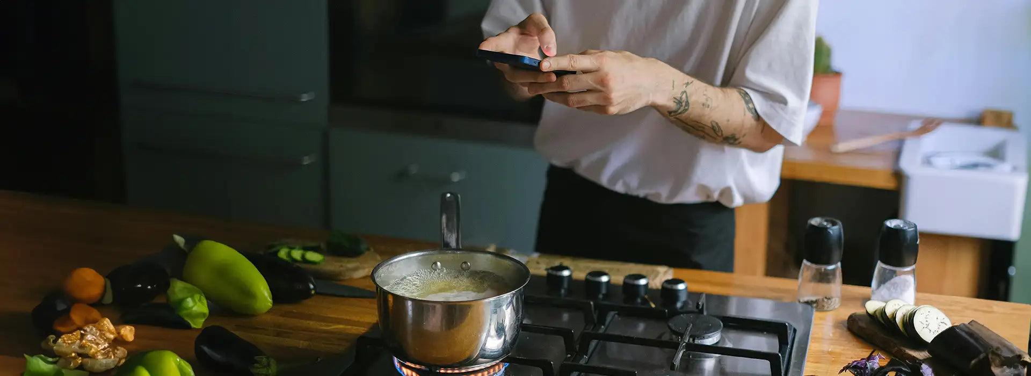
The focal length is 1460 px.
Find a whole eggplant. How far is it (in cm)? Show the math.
Pixel: (283, 278)
Edges: (245, 253), (310, 297)
Size in pixels = sqrt((310 - 245)^2 + (297 - 253)^2) = 78 px
Physical size: about 11.6 cm
Depth = focal length * physical size / size in pixels = 1460 * 11.6 / 78 = 217.1 cm
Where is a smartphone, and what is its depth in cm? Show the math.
Pixel: (516, 61)
Edges: (477, 51), (575, 73)
Size in pixels = sqrt((575 - 477)^2 + (73 - 51)^2) = 100 px
Physical size: about 13.5 cm
Depth = focal length * physical size / size in pixels = 1460 * 13.5 / 100 = 197.1 cm
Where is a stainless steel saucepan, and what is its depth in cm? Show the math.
Pixel: (451, 318)
Edges: (418, 366), (479, 250)
Size in pixels = sqrt((479 - 418)^2 + (366 - 250)^2) = 131 px
Physical size: about 16.1 cm
Depth = focal length * physical size / size in pixels = 1460 * 16.1 / 131 = 179.4 cm
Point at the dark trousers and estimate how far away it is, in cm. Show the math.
Pixel: (631, 225)
Edges: (541, 209), (732, 244)
Size in pixels = sqrt((732 - 541)^2 + (244 - 209)^2) = 194 px
Physical size: about 34.0 cm
Depth = focal length * physical size / size in pixels = 1460 * 34.0 / 194 = 255.9 cm
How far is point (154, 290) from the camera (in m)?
2.134
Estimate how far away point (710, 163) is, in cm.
239.9
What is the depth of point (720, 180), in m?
2.406
